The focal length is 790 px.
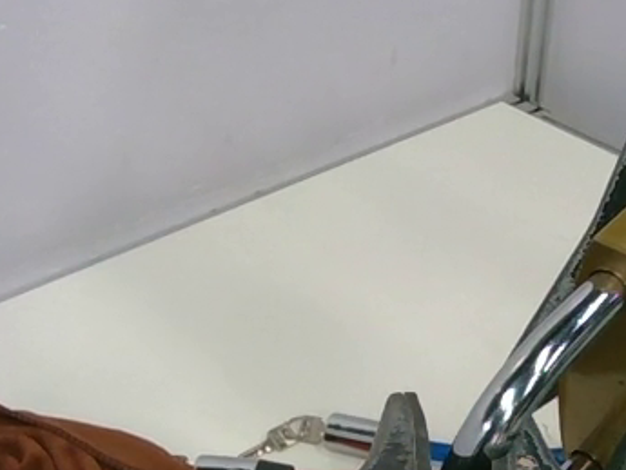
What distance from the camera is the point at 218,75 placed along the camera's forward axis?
757mm

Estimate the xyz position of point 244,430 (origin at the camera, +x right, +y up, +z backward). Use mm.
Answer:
(-46, -135, -551)

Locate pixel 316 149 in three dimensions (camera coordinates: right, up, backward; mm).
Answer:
(8, 89, -863)

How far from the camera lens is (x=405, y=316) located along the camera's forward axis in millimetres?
637

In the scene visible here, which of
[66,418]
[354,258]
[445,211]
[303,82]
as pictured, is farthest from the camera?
[303,82]

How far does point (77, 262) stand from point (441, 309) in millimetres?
331

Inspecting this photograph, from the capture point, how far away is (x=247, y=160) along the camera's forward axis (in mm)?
817

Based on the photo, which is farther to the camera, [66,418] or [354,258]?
[354,258]

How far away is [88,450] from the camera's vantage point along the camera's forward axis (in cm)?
51.7

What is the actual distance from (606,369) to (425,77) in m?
0.808

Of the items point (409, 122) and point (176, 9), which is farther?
point (409, 122)

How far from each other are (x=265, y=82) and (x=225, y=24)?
7.0cm

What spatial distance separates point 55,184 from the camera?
71.6cm

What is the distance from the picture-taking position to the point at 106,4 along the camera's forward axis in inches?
26.62

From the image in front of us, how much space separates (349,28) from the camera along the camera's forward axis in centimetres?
81.7

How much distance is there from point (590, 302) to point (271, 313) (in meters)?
0.547

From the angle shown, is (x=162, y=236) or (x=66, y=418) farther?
(x=162, y=236)

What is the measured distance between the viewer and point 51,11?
25.84 inches

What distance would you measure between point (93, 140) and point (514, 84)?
53.6cm

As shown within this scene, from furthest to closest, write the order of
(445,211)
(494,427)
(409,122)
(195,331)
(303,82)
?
1. (409,122)
2. (303,82)
3. (445,211)
4. (195,331)
5. (494,427)

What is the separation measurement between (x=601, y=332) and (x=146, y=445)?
444 mm

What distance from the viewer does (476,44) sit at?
930 mm

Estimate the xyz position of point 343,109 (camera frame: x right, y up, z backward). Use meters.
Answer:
(0.037, 0.131, -0.860)
